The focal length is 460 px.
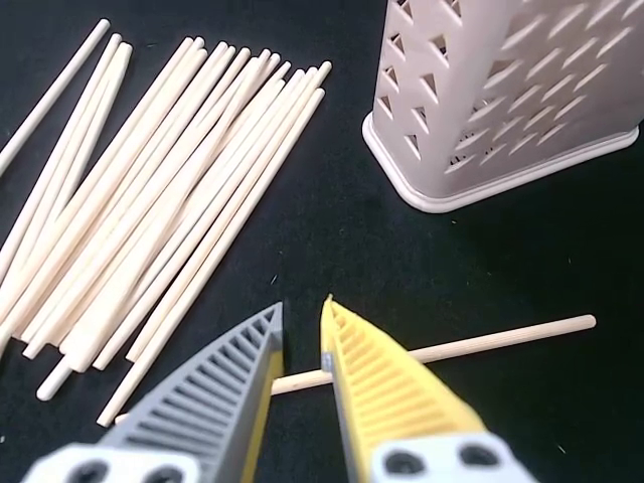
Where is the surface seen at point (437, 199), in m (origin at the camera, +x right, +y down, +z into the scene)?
(0.060, -0.017, 0.217)

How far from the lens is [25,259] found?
0.657 ft

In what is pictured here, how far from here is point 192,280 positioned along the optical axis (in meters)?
0.197

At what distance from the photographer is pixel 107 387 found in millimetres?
178

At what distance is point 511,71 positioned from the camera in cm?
15.5

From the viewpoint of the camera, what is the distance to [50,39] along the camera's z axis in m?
0.281

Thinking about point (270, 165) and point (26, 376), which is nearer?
point (26, 376)

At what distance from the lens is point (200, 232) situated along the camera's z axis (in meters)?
0.209

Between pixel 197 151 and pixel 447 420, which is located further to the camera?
pixel 197 151

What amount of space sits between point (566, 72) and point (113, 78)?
22.6 centimetres

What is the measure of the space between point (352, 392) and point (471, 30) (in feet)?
0.377

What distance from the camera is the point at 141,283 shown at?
19.6 centimetres

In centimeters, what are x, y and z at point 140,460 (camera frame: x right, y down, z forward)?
(-2.6, 3.4, 7.0)

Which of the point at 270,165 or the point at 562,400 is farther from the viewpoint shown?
the point at 270,165

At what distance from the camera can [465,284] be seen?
201mm

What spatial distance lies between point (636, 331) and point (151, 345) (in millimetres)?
200

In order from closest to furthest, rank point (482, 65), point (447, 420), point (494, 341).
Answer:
point (447, 420), point (482, 65), point (494, 341)

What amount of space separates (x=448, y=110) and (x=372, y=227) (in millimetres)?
66

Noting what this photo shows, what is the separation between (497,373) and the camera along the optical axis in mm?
182

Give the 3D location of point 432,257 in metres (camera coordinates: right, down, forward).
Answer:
(0.055, 0.010, 0.208)

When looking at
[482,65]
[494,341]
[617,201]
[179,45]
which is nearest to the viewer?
[482,65]

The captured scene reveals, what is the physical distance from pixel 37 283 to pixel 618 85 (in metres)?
0.257

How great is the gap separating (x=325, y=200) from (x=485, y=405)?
11.2cm
